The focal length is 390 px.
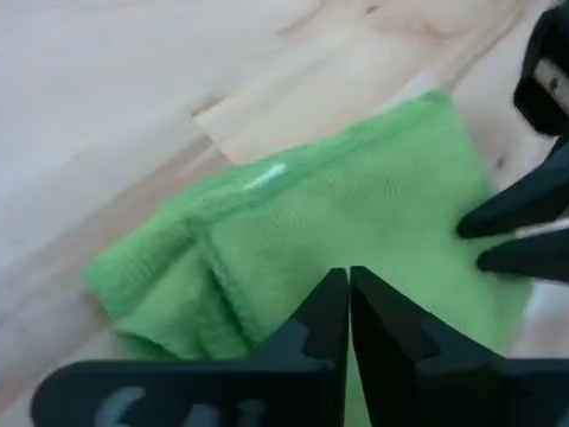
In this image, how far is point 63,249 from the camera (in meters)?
0.106

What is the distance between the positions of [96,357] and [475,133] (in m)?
0.222

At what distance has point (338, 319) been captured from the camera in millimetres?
71

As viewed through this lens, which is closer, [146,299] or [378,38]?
[146,299]

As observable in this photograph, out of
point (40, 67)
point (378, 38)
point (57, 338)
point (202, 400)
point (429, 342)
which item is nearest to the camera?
point (202, 400)

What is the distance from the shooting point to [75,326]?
101 mm

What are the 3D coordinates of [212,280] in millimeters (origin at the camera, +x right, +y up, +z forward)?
(-20, -19, 112)

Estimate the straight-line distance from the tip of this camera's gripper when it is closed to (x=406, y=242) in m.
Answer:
0.038

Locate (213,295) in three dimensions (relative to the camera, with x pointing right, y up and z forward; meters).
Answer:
(-0.020, -0.024, 0.111)

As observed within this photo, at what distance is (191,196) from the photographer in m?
0.118

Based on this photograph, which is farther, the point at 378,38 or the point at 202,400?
the point at 378,38

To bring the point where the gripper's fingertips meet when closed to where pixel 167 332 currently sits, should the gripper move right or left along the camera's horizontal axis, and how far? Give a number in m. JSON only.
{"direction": "left", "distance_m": 0.049}

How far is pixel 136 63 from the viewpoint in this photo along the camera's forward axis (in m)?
0.135

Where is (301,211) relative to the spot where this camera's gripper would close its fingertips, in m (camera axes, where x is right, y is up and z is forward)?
(-0.012, 0.021, 0.014)

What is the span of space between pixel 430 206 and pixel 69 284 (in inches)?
4.64

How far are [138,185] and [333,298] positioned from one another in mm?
73

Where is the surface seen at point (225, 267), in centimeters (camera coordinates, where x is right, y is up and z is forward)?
(-1.6, -1.5, 11.0)

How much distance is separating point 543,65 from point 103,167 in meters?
0.202

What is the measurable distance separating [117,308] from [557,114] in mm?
222

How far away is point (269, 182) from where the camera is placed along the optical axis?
0.122m

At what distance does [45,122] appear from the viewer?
4.54 inches

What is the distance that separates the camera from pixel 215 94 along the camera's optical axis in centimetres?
14.6

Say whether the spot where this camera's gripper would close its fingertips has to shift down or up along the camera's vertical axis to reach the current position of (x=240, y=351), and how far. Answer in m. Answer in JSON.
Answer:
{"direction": "down", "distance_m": 0.020}

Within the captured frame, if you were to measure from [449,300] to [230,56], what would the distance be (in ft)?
0.417

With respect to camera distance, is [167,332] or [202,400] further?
[167,332]

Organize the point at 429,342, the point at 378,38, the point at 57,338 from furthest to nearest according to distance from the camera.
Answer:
1. the point at 378,38
2. the point at 57,338
3. the point at 429,342

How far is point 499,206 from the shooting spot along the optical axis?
139mm
